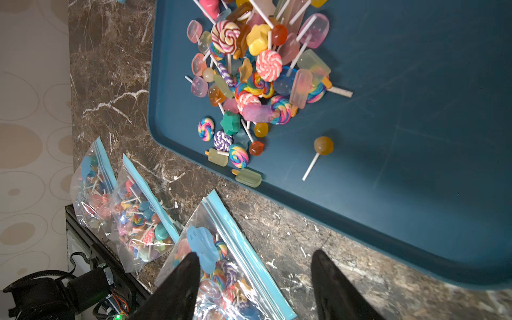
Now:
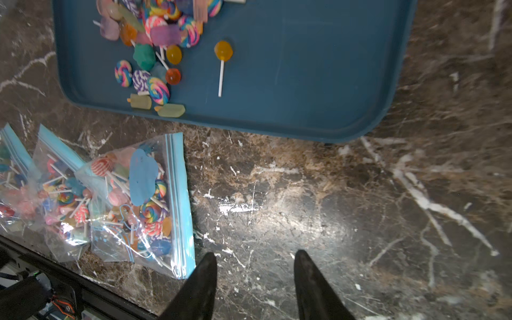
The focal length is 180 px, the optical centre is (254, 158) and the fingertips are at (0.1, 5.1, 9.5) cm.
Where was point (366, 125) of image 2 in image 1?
[491, 283]
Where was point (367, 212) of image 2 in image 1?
out of view
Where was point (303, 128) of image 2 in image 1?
[400, 240]
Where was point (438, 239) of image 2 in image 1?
out of view
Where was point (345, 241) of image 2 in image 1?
out of view
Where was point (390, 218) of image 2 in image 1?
out of view
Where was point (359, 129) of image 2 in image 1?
[479, 282]
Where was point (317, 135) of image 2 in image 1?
[412, 261]
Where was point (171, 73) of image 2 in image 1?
[255, 146]
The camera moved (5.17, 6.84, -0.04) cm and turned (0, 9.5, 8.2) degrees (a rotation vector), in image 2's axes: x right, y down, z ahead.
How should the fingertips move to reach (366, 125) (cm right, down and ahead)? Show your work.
Same point in image 1: (491, 283)
Lens distortion: small, but non-square pixels can throw off triangulation
Depth ≈ 12.7 cm
Right of the camera = (x - centre x) × depth / focal length = (366 - 254) × 12.7 / 180 = 7.9 cm
Down from the camera = (y - centre y) × depth / focal length = (125 - 158) × 12.7 / 180 = -2.3 cm
Offset = (right, down, depth) - fingertips = (7.9, -2.3, 12.7) - (0.1, 5.1, 9.5) = (7.8, -7.4, 3.2) cm
Would closing now pinch that exact spot? no
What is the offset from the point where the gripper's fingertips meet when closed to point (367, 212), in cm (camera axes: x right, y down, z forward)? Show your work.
Same point in image 1: out of view, so can't triangulate
Depth ≈ 14.6 cm
Right of the camera ≈ 9.2 cm
Down from the camera ≈ 4.1 cm
Offset = (right, down, depth) - fingertips = (9.2, 4.1, 14.6) - (0.1, 5.1, 9.5) = (9.1, -1.0, 5.1) cm
Would closing now pinch that exact spot? no
